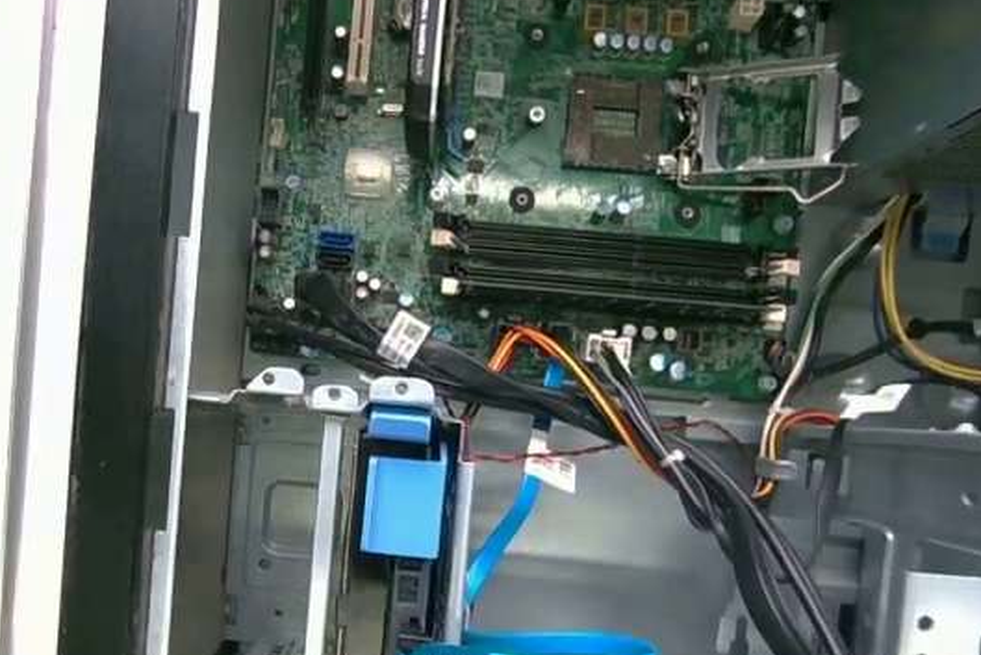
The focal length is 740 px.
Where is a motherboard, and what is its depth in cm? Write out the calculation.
Position in the image: (503, 147)
Edges: (263, 144), (798, 187)
Apparent span = √((798 - 263)² + (187 - 144)²) = 537 px
Real span ≈ 23.8 cm
Depth = focal length · real span / apparent span = 740 · 23.8 / 537 = 32.8 cm
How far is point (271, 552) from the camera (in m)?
0.356
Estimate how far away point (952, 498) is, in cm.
22.2
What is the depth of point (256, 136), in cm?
32.8
